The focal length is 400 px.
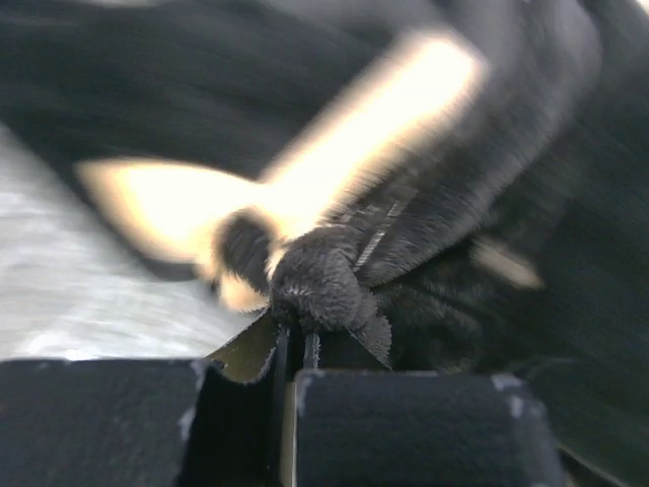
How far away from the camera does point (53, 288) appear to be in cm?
31.7

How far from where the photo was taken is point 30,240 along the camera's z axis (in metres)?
0.318

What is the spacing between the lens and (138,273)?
1.085ft

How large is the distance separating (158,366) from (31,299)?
355mm

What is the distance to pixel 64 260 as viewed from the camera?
0.321 meters

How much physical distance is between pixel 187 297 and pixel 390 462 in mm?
332

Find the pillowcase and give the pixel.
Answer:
[325,284]

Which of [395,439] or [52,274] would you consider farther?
[52,274]

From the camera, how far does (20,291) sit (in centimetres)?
31.2

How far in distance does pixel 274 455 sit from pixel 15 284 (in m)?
0.340

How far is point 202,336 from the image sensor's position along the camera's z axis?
0.336 meters

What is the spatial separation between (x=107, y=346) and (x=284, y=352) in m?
0.293

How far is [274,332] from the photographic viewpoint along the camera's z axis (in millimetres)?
96

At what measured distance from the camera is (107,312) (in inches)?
12.71

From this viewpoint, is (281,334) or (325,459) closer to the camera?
(325,459)

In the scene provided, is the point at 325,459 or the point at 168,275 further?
the point at 168,275

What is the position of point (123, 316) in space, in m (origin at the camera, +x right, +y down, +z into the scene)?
(-0.165, 0.058, 0.325)

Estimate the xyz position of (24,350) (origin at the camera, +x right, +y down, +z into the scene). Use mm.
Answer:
(-233, 82, 307)
